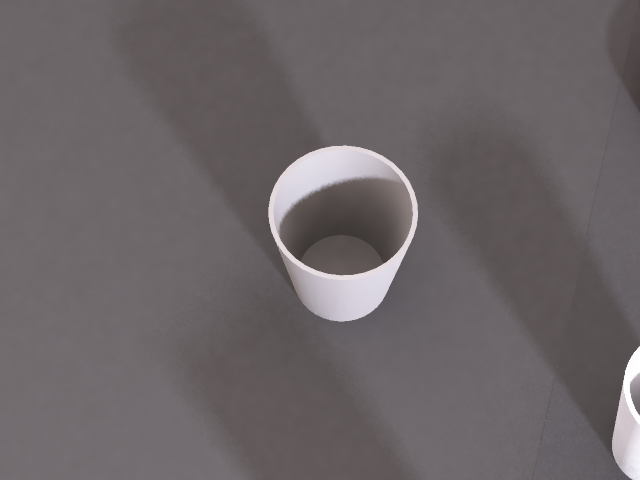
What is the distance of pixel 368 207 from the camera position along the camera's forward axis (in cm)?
101.5

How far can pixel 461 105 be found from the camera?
43.08 inches

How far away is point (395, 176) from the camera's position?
96.9 centimetres

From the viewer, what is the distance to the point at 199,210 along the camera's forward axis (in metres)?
1.061

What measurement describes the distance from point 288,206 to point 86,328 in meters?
0.155

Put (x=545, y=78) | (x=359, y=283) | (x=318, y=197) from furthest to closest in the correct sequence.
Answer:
(x=545, y=78), (x=318, y=197), (x=359, y=283)

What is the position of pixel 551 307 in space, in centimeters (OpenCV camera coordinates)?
(14.7, 4.3, 103.2)

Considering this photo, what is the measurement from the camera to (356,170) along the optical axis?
0.987 metres

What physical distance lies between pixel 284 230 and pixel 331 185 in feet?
0.137

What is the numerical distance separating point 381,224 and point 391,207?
27mm

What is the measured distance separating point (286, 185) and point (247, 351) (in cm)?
11.7

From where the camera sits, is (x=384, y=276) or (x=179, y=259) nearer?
(x=384, y=276)

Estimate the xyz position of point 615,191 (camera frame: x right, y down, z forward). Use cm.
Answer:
(19.4, -3.2, 106.6)

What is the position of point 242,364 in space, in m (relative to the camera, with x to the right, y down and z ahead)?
(-0.049, 0.078, 1.016)

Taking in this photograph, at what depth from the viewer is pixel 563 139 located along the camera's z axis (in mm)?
1083

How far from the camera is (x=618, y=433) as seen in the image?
949mm

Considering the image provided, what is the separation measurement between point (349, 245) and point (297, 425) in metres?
0.125

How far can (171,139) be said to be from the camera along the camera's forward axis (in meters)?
1.083

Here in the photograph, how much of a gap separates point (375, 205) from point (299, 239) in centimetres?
5.5

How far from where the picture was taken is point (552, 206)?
3.484 ft

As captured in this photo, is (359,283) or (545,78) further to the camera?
(545,78)

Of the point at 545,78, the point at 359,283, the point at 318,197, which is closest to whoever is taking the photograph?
the point at 359,283
